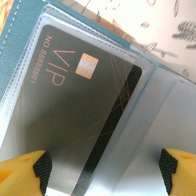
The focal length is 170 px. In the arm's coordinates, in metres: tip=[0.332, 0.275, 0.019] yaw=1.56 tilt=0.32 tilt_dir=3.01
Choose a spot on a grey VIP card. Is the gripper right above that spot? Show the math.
Grey VIP card: at (64, 103)
Going straight down, the gripper lands at: (105, 157)
Error right in the image ≈ -0.021 m
Error up in the image ≈ 0.033 m
Image right, in the arm's axes = (cos(yaw), sin(yaw)) = (cos(1.56), sin(1.56)) = (0.011, 1.000)
Image up, in the arm's axes = (-sin(yaw), cos(yaw)) = (-1.000, 0.011)
Move = error right * image right + error up * image up = -0.021 * (0.011, 1.000) + 0.033 * (-1.000, 0.011) = (-0.033, -0.021) m
Target = tip + move = (0.332, 0.275) + (-0.033, -0.021) = (0.299, 0.254) m
Distance to move = sqrt((-0.033)^2 + (-0.021)^2) = 0.039 m
Lined up (within 0.02 m)? 0.039 >= 0.02, so no
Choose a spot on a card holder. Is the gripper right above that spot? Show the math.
Card holder: at (5, 69)
Going straight down, the gripper lands at: (105, 157)
Error right in the image ≈ -0.050 m
Error up in the image ≈ 0.049 m
Image right, in the arm's axes = (cos(yaw), sin(yaw)) = (cos(1.56), sin(1.56)) = (0.011, 1.000)
Image up, in the arm's axes = (-sin(yaw), cos(yaw)) = (-1.000, 0.011)
Move = error right * image right + error up * image up = -0.050 * (0.011, 1.000) + 0.049 * (-1.000, 0.011) = (-0.050, -0.049) m
Target = tip + move = (0.332, 0.275) + (-0.050, -0.049) = (0.282, 0.226) m
Distance to move = sqrt((-0.050)^2 + (-0.049)^2) = 0.070 m
Lined up (within 0.02 m)? 0.070 >= 0.02, so no
